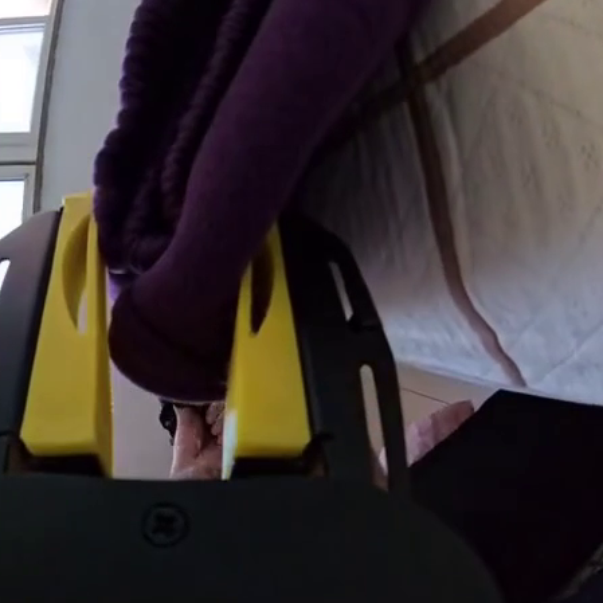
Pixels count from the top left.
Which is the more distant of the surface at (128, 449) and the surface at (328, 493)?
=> the surface at (128, 449)
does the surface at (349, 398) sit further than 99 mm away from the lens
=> no
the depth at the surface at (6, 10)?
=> 958 mm
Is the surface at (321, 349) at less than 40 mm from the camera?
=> no
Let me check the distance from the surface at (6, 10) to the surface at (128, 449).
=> 1929 mm
